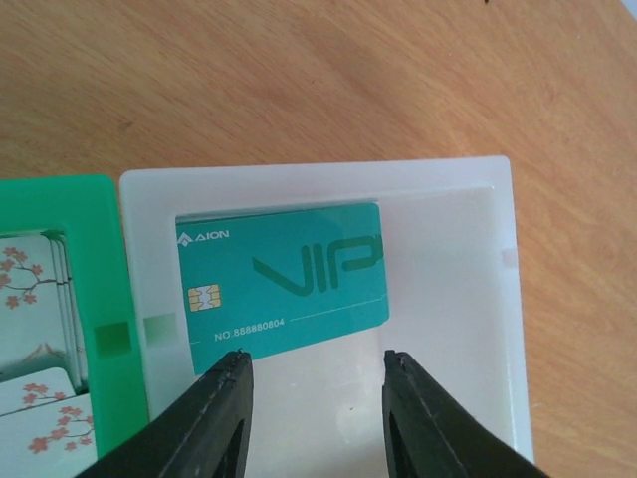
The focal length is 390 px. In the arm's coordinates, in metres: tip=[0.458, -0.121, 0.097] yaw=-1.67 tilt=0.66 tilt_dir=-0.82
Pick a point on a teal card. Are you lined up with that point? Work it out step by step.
Teal card: at (275, 283)
Where the gripper would land if it went straight down: (247, 328)
Gap right in the image ~ 0.010 m
Gap up in the image ~ 0.017 m
Image right, in the arm's axes = (cos(yaw), sin(yaw)) = (cos(-1.67), sin(-1.67)) = (-0.099, -0.995)
Image up, in the arm's axes = (-sin(yaw), cos(yaw)) = (0.995, -0.099)
Move = gap right * image right + gap up * image up = 0.010 * (-0.099, -0.995) + 0.017 * (0.995, -0.099) = (0.016, -0.012) m
New position = tip + move = (0.458, -0.121) + (0.016, -0.012) = (0.474, -0.133) m
Length of the move = sqrt(0.016**2 + (-0.012)**2) = 0.02000 m
Lined up (within 0.02 m)? 0.02000 >= 0.02, so no
